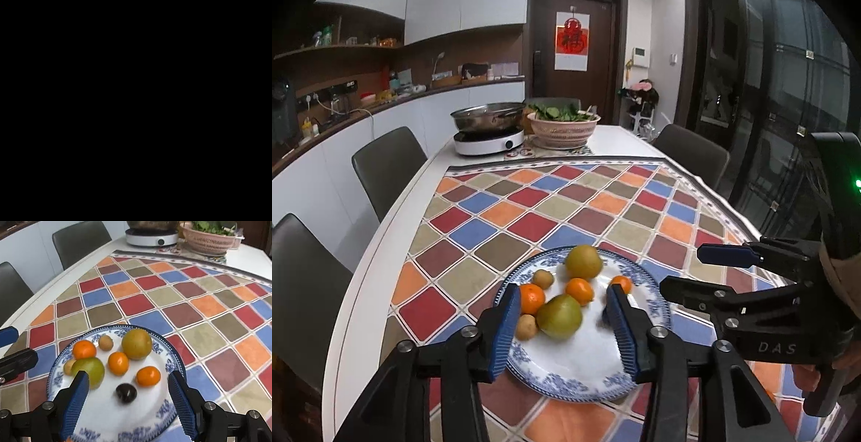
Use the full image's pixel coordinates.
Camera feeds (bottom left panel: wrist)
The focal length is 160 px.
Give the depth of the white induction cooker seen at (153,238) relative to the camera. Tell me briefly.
58.0 centimetres.

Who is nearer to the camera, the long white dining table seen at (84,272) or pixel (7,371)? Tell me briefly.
Pixel (7,371) is nearer the lens.

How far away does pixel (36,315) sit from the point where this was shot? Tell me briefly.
Roughly 37.5 centimetres.

